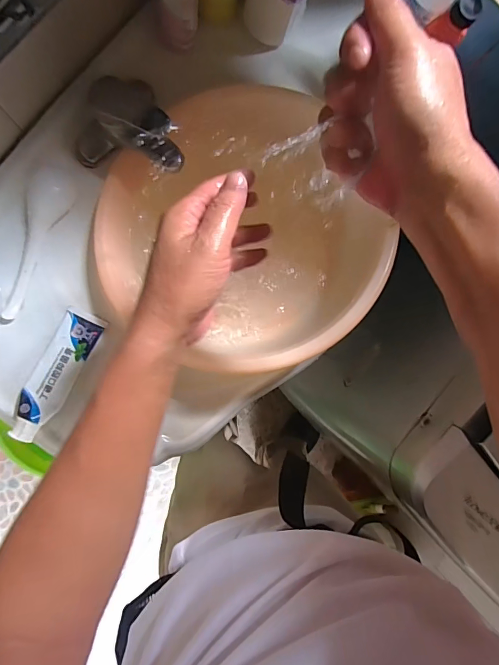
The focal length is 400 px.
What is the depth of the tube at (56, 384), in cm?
50.9
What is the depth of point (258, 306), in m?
0.52
